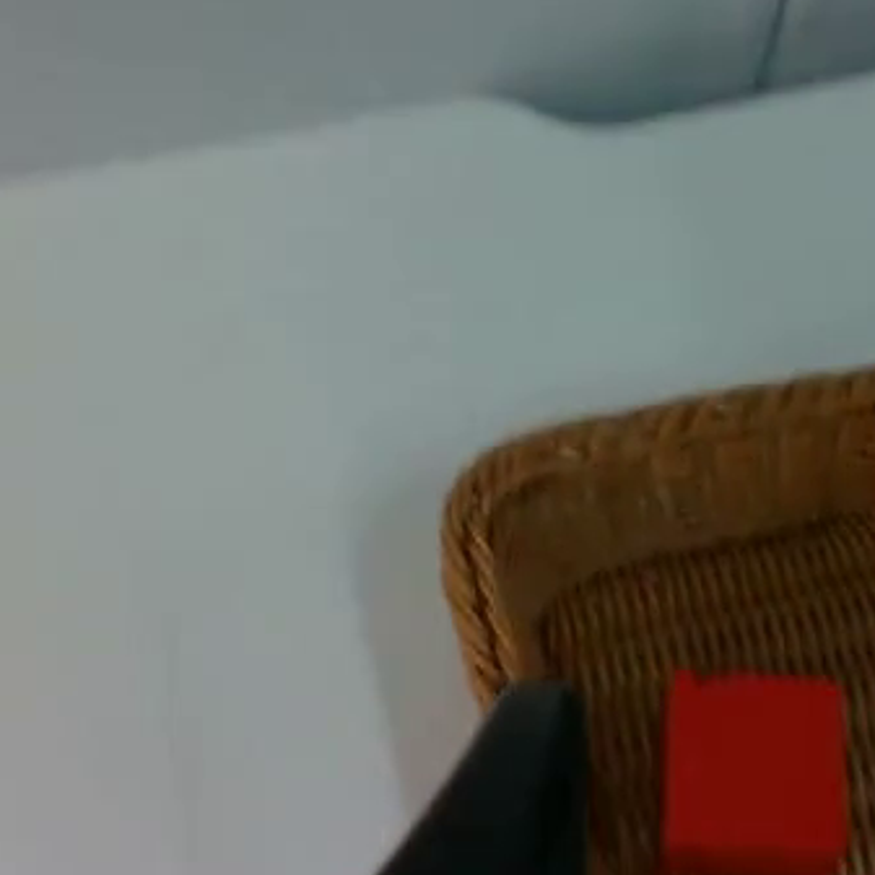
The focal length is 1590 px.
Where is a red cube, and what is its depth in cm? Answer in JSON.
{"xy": [754, 743], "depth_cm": 44.5}
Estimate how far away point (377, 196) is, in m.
0.599
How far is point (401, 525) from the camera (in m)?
0.537
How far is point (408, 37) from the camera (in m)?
0.590
